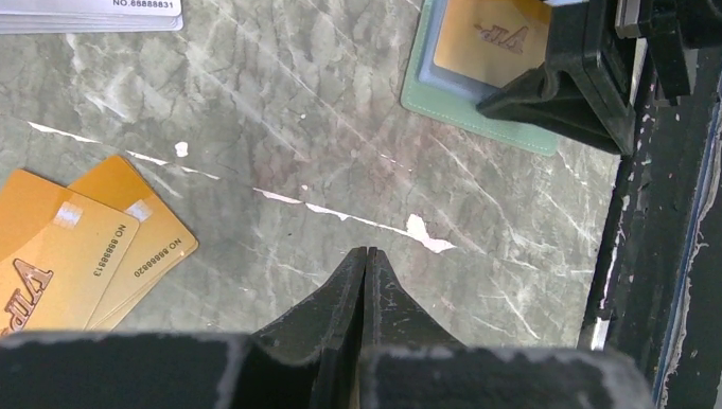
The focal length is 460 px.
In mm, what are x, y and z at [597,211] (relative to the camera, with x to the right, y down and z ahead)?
(154, 4, 288)

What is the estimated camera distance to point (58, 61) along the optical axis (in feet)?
0.685

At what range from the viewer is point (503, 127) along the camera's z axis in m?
0.269

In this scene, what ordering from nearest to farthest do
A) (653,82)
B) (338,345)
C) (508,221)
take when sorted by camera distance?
(338,345) < (508,221) < (653,82)

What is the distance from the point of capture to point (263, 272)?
0.762ft

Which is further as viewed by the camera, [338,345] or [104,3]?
[104,3]

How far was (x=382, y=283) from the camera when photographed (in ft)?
0.353

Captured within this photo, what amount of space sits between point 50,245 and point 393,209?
161 mm

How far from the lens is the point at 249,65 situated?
231 millimetres

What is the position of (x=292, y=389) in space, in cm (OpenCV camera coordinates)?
(-0.7, 1.8, 4.5)

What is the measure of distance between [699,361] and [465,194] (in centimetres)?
21.6

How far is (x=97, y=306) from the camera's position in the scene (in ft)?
0.691

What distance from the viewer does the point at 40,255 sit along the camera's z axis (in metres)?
0.204

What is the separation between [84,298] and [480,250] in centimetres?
20.2

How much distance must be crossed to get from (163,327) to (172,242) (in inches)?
1.61

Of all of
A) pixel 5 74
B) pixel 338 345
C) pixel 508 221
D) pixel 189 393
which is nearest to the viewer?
pixel 189 393

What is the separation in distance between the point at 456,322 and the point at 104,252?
183mm

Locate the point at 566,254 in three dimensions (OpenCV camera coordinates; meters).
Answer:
(0.130, 0.032, 0.282)

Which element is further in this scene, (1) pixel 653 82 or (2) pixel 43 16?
(1) pixel 653 82

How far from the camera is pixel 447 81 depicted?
0.254 metres

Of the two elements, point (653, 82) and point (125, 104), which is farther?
point (653, 82)

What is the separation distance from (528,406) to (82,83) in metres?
0.236

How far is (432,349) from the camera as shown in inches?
1.31
